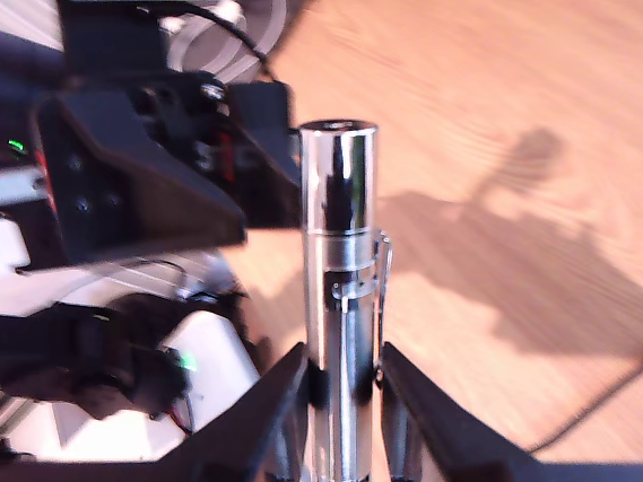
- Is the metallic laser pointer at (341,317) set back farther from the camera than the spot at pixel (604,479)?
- yep
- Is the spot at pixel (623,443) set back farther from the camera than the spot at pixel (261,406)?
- yep
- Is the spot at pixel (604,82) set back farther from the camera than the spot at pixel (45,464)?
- yep
